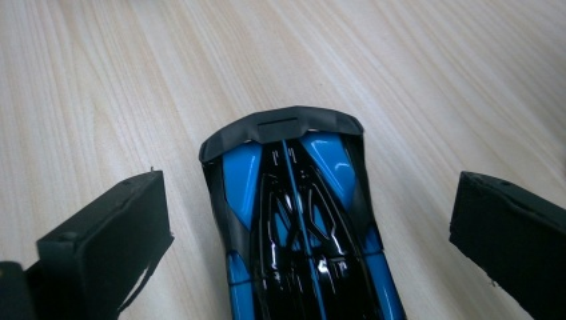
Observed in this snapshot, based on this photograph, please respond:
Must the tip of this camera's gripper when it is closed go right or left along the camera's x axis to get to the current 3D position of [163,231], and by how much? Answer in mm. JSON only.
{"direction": "left", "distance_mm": 43}

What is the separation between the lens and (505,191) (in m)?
0.071

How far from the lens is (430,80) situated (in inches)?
6.78

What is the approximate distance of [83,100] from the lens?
0.520 feet

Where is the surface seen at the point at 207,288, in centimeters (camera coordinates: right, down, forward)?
(-3.3, 5.7, 12.9)

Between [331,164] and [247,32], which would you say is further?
[247,32]

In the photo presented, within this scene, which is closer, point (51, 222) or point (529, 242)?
point (529, 242)

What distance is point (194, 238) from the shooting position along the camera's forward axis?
13.6 centimetres

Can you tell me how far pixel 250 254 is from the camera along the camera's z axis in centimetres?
10.8

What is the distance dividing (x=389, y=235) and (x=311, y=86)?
9.1cm

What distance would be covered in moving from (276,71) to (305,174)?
0.081 meters

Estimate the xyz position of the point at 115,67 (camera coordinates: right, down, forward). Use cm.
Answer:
(-9.7, -5.4, 16.7)

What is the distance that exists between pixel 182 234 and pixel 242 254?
42 mm

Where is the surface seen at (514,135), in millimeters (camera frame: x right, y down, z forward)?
(130, -14, 161)

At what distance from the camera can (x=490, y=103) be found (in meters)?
0.168

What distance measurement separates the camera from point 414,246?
139mm

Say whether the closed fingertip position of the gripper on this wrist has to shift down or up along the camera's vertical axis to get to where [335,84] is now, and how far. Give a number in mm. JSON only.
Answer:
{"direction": "up", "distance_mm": 50}

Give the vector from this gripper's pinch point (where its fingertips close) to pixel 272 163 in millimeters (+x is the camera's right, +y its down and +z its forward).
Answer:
(-13, -5, 3)

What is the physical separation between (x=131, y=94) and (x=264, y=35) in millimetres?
86

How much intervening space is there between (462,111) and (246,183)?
134 millimetres

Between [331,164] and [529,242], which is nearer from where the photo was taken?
[529,242]

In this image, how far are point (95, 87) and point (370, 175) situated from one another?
15.9 centimetres

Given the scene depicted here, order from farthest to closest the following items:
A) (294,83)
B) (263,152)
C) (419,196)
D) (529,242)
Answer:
(294,83) → (419,196) → (263,152) → (529,242)

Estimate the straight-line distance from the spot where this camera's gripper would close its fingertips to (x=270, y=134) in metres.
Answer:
0.022

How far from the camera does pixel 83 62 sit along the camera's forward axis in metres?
0.167

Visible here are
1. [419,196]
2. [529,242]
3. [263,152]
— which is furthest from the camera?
[419,196]

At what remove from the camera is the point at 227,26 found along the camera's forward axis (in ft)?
0.597
